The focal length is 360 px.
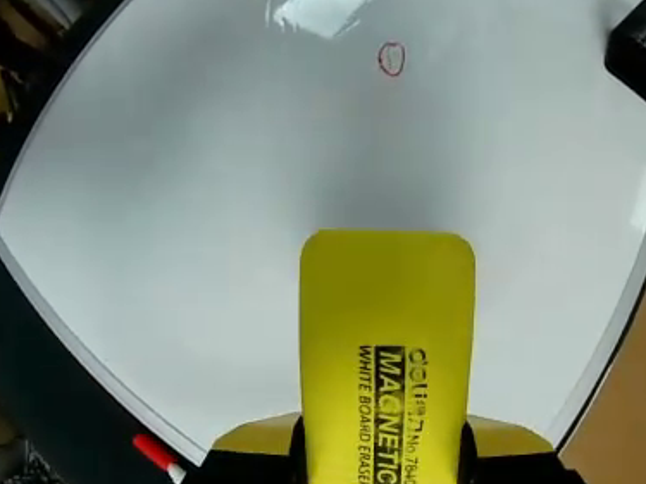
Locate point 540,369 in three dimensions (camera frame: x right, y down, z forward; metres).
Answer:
(0.154, 0.092, 0.216)

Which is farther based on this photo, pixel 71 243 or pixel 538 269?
pixel 71 243

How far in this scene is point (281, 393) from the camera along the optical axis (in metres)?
0.237

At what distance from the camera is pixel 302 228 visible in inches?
9.75

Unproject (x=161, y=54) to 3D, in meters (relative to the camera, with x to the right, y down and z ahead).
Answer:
(-0.157, -0.174, 0.283)

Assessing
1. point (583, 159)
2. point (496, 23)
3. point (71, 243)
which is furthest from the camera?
point (71, 243)

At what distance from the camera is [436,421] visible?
81 mm

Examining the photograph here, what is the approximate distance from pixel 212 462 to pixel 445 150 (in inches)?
9.27

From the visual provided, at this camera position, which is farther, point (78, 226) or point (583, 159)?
point (78, 226)

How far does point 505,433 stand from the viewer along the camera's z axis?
0.077 m

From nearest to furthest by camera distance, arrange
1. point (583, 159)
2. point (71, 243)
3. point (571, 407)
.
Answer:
point (571, 407) < point (583, 159) < point (71, 243)

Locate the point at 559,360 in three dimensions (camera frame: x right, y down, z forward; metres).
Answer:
(0.171, 0.087, 0.215)

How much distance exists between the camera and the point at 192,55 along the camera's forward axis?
0.278m

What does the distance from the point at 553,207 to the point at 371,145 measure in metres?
0.143

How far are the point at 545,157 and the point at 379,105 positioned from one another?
0.433ft

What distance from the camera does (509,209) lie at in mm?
232

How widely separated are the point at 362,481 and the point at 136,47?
385 mm

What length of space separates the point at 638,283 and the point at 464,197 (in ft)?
0.560

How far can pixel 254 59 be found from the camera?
269mm

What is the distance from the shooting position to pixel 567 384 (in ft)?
0.694

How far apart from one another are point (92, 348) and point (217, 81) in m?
0.245

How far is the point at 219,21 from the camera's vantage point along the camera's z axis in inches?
11.02
